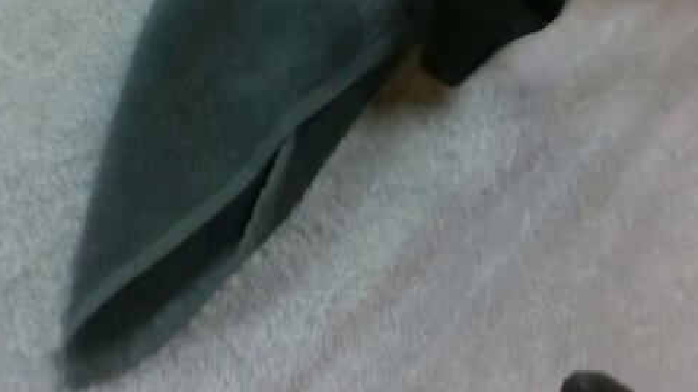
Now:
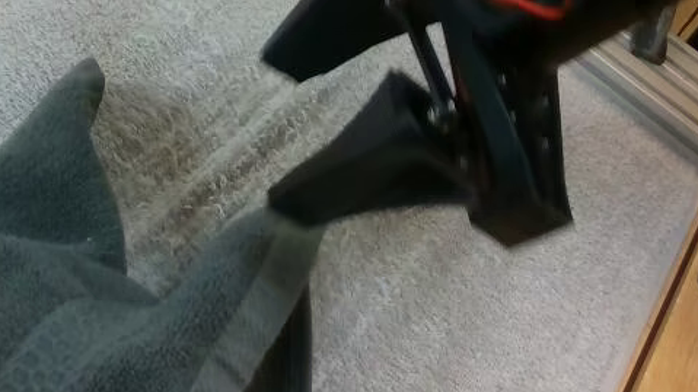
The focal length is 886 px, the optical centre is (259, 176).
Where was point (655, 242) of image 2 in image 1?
out of view
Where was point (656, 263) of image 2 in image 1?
out of view
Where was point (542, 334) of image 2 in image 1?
out of view
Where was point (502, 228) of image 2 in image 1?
moved
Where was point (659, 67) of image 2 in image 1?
out of view
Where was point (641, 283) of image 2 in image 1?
out of view
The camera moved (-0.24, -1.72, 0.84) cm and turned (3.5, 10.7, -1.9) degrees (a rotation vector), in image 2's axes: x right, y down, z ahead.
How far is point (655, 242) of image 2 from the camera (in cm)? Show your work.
Match in image 1: out of view, so can't triangulate
Depth ≈ 45.6 cm
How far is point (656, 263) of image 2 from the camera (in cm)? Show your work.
Match in image 1: out of view, so can't triangulate
Depth ≈ 44.8 cm
